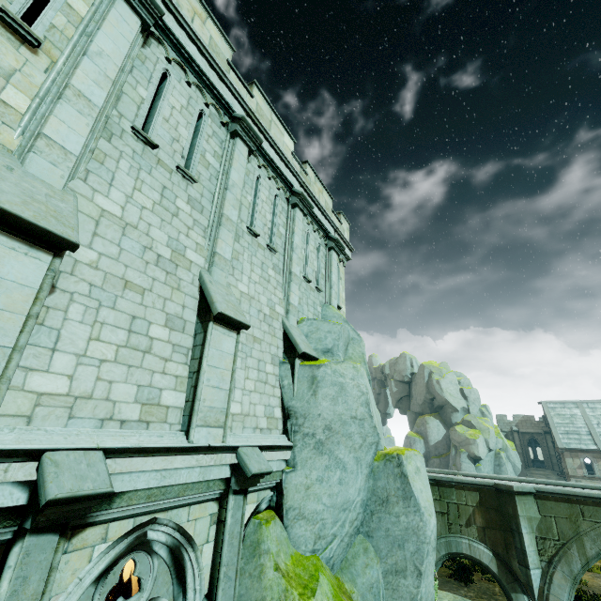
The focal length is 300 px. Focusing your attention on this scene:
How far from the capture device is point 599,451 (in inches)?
1380

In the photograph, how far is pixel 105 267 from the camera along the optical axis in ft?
15.5

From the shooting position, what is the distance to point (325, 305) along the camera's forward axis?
11.9 m

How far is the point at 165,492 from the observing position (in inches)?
180

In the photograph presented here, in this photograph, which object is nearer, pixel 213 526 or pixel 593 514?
pixel 213 526

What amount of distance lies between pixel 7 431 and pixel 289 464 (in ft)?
18.2

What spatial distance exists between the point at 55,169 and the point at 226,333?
3718 millimetres

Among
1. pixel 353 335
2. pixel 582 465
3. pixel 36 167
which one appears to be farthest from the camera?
pixel 582 465

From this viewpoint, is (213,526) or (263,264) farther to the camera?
(263,264)

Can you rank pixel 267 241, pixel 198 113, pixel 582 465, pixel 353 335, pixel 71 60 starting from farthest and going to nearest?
pixel 582 465 → pixel 353 335 → pixel 267 241 → pixel 198 113 → pixel 71 60

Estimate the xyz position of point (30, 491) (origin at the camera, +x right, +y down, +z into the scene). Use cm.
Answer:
(-294, 208, 328)

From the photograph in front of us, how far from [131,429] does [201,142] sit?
6531mm

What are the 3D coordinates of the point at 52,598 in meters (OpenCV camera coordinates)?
(-2.86, 3.43, 3.46)

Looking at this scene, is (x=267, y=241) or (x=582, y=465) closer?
(x=267, y=241)

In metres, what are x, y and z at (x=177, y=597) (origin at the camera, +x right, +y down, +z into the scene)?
(-2.02, 4.90, 4.95)

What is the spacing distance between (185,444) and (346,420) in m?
4.41

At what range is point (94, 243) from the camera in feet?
15.2

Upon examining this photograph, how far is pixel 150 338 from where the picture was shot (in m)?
5.08

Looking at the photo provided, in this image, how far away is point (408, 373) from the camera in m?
52.9

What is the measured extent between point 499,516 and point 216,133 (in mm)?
19499

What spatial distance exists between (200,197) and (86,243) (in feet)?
10.2

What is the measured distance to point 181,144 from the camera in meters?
6.86

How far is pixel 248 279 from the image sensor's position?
800 cm
